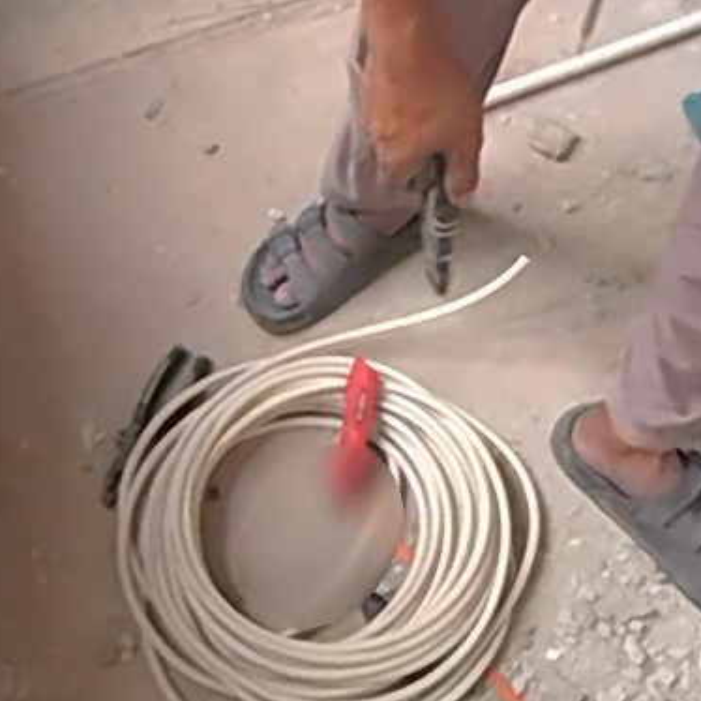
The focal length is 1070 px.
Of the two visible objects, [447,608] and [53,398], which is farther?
[53,398]

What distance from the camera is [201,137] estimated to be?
1329 millimetres

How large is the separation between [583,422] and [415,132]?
1.861 ft

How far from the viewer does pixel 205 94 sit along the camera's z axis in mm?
1355

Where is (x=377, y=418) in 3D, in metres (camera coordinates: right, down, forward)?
(0.028, 0.072, 1.121)

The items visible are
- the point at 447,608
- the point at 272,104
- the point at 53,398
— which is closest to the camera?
the point at 447,608

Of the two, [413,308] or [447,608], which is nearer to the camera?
[447,608]

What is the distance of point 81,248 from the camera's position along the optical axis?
1.269 metres

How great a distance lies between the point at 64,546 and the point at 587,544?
1.776 ft

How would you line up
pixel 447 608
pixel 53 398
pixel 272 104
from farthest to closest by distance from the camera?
pixel 272 104
pixel 53 398
pixel 447 608

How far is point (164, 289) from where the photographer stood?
4.075 ft

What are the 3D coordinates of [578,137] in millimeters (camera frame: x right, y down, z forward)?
(281, -263, 1324)

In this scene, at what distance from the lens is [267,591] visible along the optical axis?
1.103m

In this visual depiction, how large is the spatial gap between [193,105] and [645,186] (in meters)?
0.566

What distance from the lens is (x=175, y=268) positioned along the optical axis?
125.2cm

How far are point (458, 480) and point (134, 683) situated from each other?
0.380 meters

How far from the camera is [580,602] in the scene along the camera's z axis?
108.7 cm

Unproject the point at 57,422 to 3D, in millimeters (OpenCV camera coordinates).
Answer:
(-320, 79, 1171)

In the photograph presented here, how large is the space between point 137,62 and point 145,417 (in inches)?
19.55

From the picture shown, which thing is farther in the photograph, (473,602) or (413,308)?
(413,308)

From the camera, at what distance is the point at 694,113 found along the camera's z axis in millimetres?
1309

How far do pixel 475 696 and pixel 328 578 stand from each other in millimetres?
191

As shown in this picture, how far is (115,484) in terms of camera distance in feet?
3.672
